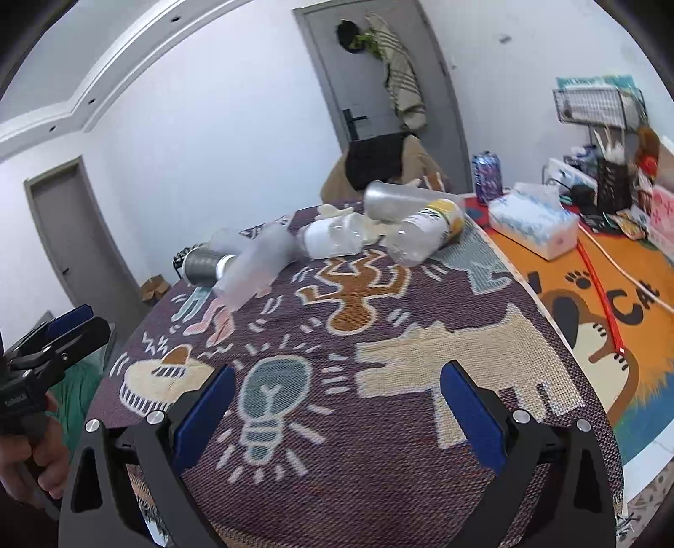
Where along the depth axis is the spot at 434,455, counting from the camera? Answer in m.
0.144 m
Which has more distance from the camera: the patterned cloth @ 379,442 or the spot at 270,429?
The spot at 270,429
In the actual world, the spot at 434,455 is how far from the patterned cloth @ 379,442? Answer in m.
0.043 m
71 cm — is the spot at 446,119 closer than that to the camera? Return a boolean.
False
